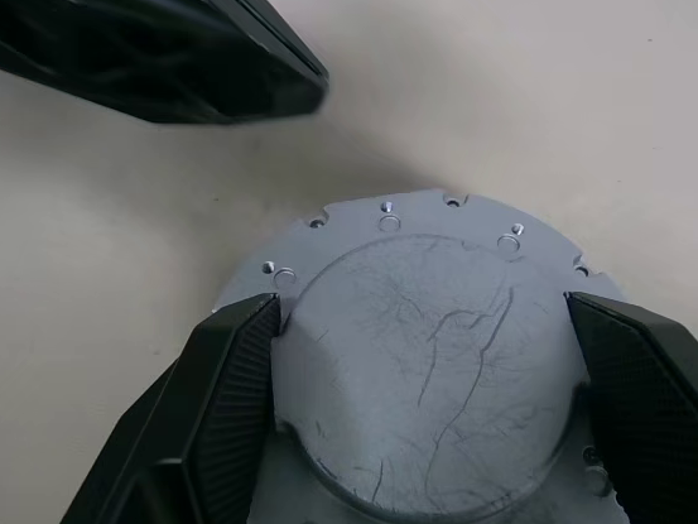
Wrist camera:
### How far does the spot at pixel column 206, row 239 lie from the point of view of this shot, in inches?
5.8in

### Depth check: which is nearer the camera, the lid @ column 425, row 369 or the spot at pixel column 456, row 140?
the lid @ column 425, row 369

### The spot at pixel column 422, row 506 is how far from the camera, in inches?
2.9in

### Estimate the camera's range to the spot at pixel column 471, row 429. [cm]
8.1cm

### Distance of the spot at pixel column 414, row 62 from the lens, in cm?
18.3cm

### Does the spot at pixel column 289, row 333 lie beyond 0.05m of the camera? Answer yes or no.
yes

